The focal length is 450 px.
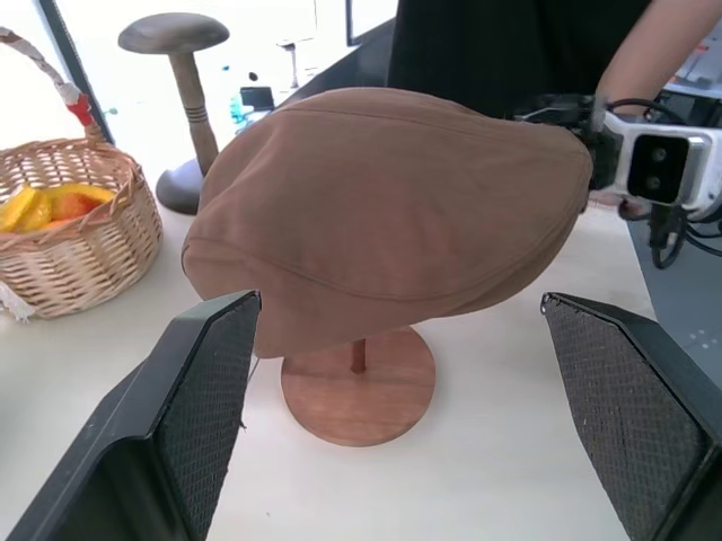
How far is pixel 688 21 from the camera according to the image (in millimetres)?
477

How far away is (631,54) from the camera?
1.683 ft

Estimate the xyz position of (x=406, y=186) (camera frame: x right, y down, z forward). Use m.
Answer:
(0.021, -0.041, 0.211)

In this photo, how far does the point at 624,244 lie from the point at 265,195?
480 millimetres

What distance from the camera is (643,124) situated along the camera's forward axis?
10.98 inches

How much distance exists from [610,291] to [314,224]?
1.260 ft

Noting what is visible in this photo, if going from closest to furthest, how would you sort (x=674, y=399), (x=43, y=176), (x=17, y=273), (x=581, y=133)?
(x=674, y=399) → (x=581, y=133) → (x=17, y=273) → (x=43, y=176)

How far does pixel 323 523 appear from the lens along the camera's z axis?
0.980 ft

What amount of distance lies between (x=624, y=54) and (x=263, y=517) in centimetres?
61.3

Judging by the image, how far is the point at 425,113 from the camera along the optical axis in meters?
0.222

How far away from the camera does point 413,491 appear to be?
12.43 inches

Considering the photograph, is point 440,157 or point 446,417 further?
point 446,417

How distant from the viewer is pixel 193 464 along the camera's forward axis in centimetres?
6.7

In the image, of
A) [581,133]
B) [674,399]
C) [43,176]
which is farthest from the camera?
[43,176]

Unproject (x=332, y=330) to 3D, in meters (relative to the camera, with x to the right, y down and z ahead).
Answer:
(-0.014, 0.029, 0.220)

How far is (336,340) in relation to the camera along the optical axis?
22.2 cm

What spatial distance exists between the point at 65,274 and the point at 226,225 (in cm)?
26.9

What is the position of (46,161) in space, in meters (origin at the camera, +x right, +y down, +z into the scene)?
(-0.349, -0.124, 0.485)

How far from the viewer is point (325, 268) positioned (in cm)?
21.1

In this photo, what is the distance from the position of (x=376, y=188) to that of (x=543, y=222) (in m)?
0.079

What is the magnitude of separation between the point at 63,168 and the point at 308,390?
0.395 m

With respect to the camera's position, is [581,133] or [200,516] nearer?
[200,516]

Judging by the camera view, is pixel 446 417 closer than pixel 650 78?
Yes
